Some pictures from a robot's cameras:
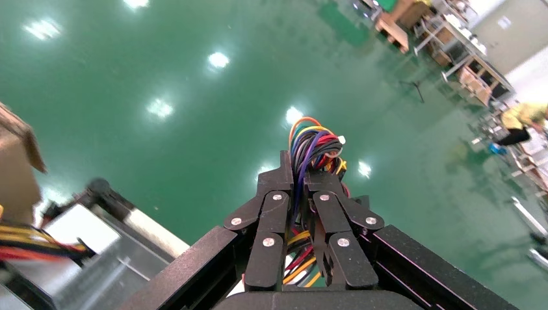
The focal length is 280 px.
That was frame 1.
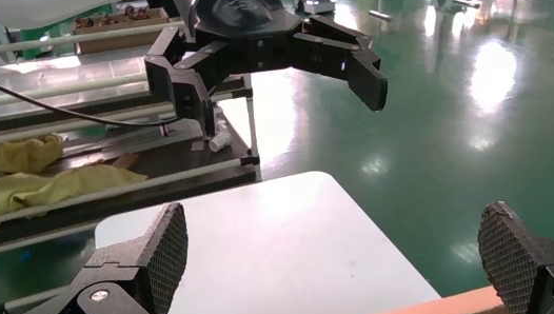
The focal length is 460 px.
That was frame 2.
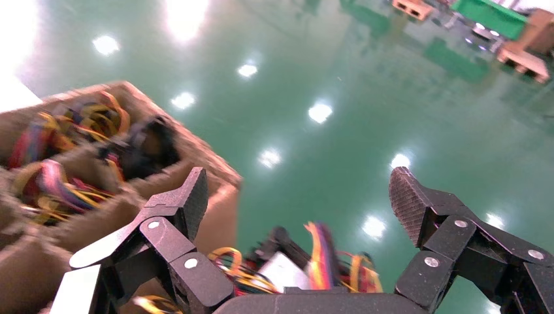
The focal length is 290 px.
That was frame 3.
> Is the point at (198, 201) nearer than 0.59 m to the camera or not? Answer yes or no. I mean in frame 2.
No.
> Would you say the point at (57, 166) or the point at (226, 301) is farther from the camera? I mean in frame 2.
The point at (57, 166).
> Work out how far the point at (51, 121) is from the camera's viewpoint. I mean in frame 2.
1.35 m.
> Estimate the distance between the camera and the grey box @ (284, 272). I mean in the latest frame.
0.34 m.
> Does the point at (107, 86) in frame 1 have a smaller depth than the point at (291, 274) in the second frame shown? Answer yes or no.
No.
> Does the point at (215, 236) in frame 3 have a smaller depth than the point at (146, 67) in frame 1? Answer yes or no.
Yes.
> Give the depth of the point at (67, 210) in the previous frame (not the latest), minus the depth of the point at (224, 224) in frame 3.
1.12 m.
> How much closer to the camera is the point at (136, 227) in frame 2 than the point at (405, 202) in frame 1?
1.72 m.
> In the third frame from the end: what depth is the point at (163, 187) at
1.56 m.
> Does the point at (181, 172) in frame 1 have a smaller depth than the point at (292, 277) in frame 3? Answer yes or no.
No.
